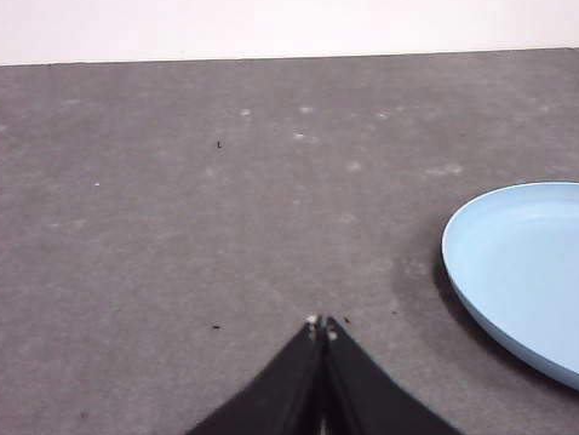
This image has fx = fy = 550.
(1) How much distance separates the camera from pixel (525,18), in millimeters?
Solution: approximately 785 millimeters
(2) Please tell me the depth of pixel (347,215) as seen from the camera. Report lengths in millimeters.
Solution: approximately 411 millimeters
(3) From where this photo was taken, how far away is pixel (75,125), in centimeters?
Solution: approximately 56.0 centimeters
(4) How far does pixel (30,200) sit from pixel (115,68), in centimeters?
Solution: approximately 33.8 centimeters
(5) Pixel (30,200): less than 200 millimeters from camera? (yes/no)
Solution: no
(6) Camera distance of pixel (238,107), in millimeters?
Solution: approximately 604 millimeters
